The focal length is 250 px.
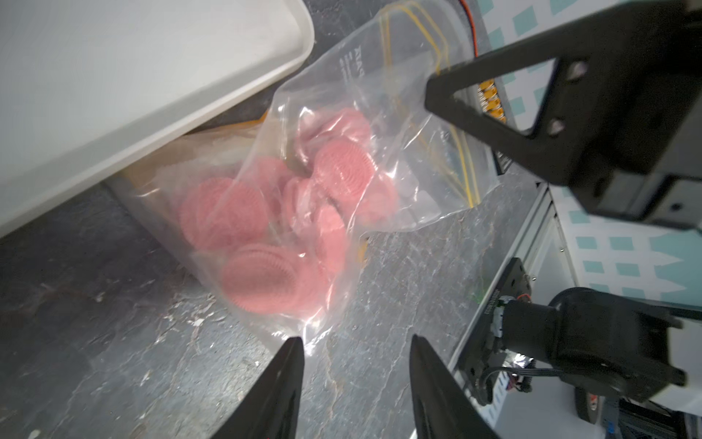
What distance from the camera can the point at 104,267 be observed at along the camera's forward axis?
12.8cm

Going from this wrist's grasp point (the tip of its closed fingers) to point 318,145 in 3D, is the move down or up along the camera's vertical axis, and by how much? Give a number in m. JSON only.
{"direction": "up", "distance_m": 0.094}

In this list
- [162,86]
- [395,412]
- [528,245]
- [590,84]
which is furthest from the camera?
[528,245]

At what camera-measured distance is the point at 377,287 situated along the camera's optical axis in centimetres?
23.1

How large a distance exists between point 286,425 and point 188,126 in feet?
0.50

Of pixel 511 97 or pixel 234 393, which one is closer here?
pixel 234 393

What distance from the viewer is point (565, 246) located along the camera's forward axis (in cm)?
53.3

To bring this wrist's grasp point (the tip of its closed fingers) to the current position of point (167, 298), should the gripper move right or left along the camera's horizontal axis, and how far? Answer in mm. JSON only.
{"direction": "left", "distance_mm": 108}

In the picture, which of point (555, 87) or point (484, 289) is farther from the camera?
point (484, 289)

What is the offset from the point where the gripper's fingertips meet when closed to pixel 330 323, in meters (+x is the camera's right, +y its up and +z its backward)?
(-0.019, -0.032, -0.101)

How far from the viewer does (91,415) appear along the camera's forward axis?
0.398ft

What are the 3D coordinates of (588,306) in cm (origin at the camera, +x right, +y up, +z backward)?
(24.8, -9.3, -26.0)

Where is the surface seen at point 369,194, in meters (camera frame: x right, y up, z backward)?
(0.011, 0.013, -0.174)

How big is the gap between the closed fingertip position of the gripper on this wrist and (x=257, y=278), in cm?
7.4

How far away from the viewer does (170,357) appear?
0.14 m

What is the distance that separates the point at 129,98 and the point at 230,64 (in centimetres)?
6.2

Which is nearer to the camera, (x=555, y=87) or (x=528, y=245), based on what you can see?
(x=555, y=87)

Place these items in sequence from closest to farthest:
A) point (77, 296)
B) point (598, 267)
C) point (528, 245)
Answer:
point (77, 296) < point (528, 245) < point (598, 267)

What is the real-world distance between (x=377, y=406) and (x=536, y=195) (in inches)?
17.93

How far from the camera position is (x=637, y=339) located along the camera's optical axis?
0.23 meters

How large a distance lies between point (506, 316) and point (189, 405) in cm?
34.2

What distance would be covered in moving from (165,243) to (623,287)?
77.1cm

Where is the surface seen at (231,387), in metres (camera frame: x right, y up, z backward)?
(-0.078, -0.104, -0.156)

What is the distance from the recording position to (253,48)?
0.582 feet

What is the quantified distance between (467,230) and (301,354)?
28.8cm

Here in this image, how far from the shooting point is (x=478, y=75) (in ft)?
0.42

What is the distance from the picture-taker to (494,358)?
31.0cm
